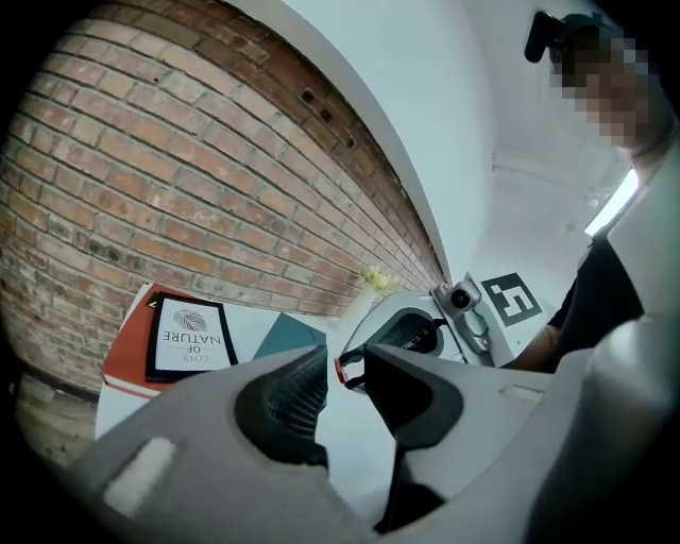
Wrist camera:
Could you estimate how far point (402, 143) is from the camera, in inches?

That's 15.4 inches.

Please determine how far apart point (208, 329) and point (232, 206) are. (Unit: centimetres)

Looks like 28.9 centimetres.

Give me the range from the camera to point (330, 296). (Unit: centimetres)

I'd estimate 70.1 centimetres.

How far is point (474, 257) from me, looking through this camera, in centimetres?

It's roughly 210.0 centimetres from the lens.

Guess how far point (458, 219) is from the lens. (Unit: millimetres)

Depth: 927 millimetres.

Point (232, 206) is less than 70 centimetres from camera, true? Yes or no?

Yes.

